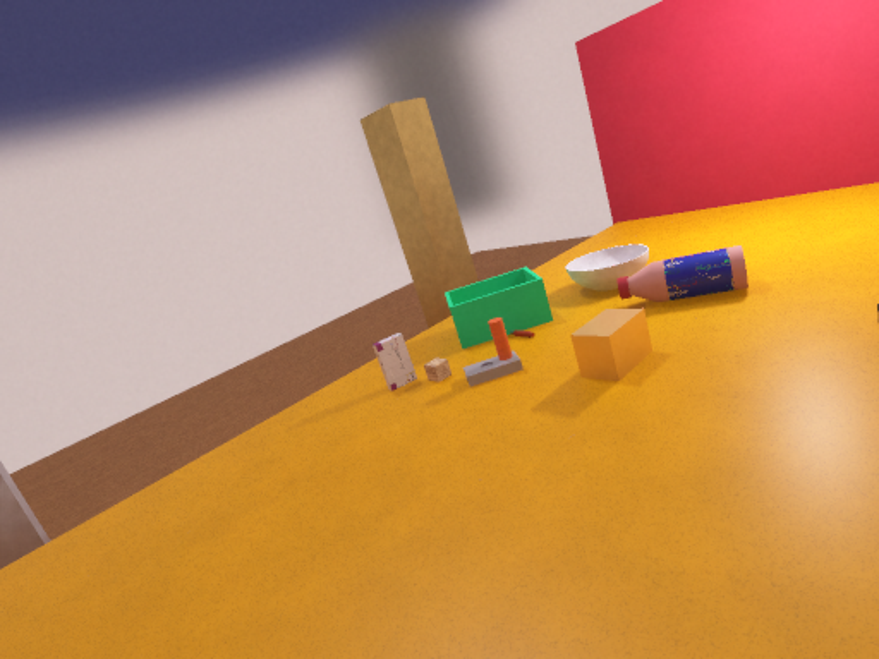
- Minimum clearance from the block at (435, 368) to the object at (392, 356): 0.025 metres
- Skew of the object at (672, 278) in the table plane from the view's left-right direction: 23 degrees
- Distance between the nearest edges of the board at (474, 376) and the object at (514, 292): 0.105 metres
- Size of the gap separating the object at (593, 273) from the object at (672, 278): 0.046 metres
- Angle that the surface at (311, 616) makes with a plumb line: 90 degrees
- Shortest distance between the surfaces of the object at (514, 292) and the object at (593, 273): 0.058 metres
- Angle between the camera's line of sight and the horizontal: 16 degrees
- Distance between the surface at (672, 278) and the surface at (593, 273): 0.137 metres
